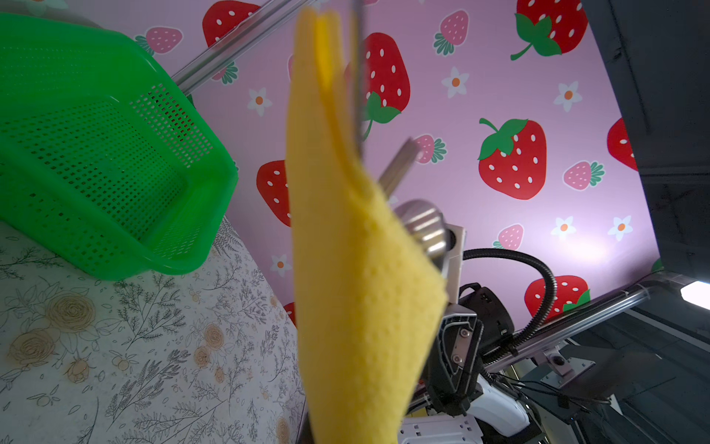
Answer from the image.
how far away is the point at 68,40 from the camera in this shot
About 315 millimetres.

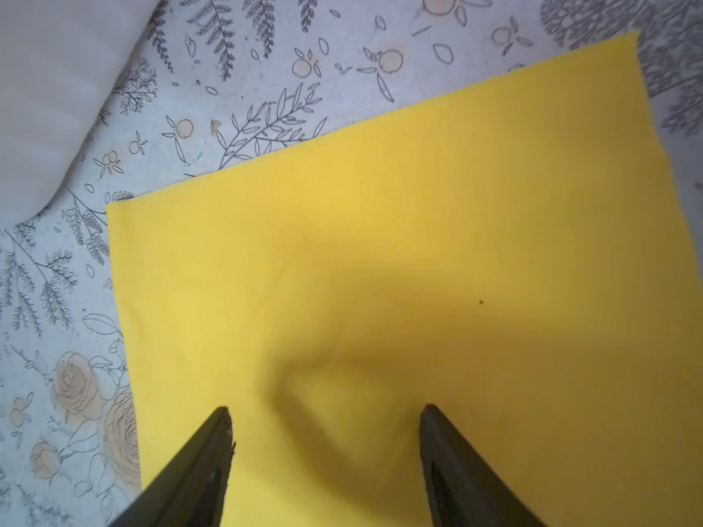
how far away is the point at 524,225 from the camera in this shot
About 96 millimetres.

